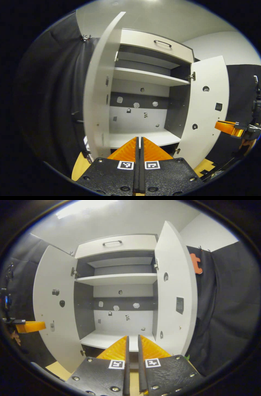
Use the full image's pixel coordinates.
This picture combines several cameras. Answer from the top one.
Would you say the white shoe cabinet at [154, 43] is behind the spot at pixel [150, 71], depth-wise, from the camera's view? no
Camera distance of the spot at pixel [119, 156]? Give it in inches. I'd estimate 3.0 in.
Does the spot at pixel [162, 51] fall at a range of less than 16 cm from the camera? no
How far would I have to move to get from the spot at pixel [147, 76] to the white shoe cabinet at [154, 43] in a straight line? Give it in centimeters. ~21.1 cm
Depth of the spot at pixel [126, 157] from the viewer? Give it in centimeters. About 7.6 cm from the camera.
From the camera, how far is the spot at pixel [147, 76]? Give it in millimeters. It's roughly 415 mm from the lens.
